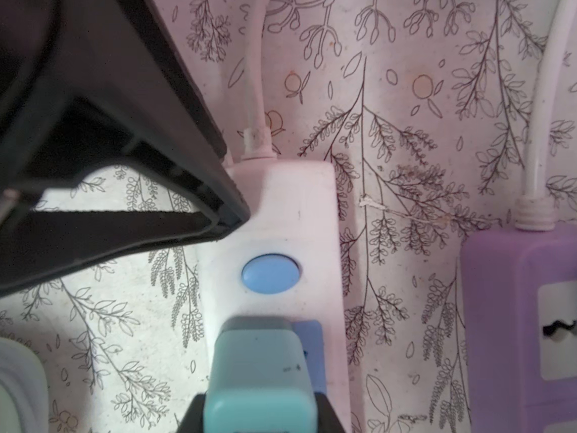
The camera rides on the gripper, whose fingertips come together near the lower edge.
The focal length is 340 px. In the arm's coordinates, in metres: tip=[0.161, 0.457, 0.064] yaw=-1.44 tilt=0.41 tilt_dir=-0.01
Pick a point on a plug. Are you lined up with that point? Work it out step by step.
Plug: at (259, 420)
Spot straight below the gripper: (257, 416)
Error right in the picture ≈ -0.001 m
Error up in the picture ≈ 0.011 m
Picture right, in the arm's axes = (cos(yaw), sin(yaw)) = (cos(-1.44), sin(-1.44)) = (0.130, -0.991)
Picture up, in the arm's axes = (-sin(yaw), cos(yaw)) = (0.991, 0.130)
Move = error right × picture right + error up × picture up = -0.001 × (0.130, -0.991) + 0.011 × (0.991, 0.130) = (0.011, 0.002) m
Target = tip + move = (0.161, 0.457) + (0.011, 0.002) = (0.172, 0.459) m
Length of the move = √(0.011² + 0.002²) = 0.011 m
Lined up (within 0.02 m)? 0.011 < 0.02, so yes
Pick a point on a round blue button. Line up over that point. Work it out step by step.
Round blue button: at (271, 273)
Spot straight below the gripper: (257, 416)
Error right in the picture ≈ 0.005 m
Error up in the picture ≈ 0.033 m
Picture right, in the arm's axes = (cos(yaw), sin(yaw)) = (cos(-1.44), sin(-1.44)) = (0.130, -0.991)
Picture up, in the arm's axes = (-sin(yaw), cos(yaw)) = (0.991, 0.130)
Move = error right × picture right + error up × picture up = 0.005 × (0.130, -0.991) + 0.033 × (0.991, 0.130) = (0.033, -0.001) m
Target = tip + move = (0.161, 0.457) + (0.033, -0.001) = (0.194, 0.456) m
Length of the move = √(0.033² + (-0.001)²) = 0.033 m
Lined up already (within 0.02 m)? 0.033 ≥ 0.02, so no
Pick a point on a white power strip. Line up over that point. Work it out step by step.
White power strip: at (281, 210)
Spot straight below the gripper: (257, 416)
Error right in the picture ≈ 0.009 m
Error up in the picture ≈ 0.052 m
Picture right, in the arm's axes = (cos(yaw), sin(yaw)) = (cos(-1.44), sin(-1.44)) = (0.130, -0.991)
Picture up, in the arm's axes = (-sin(yaw), cos(yaw)) = (0.991, 0.130)
Move = error right × picture right + error up × picture up = 0.009 × (0.130, -0.991) + 0.052 × (0.991, 0.130) = (0.053, -0.002) m
Target = tip + move = (0.161, 0.457) + (0.053, -0.002) = (0.214, 0.455) m
Length of the move = √(0.053² + (-0.002)²) = 0.053 m
Lined up already (within 0.02 m)? 0.053 ≥ 0.02, so no
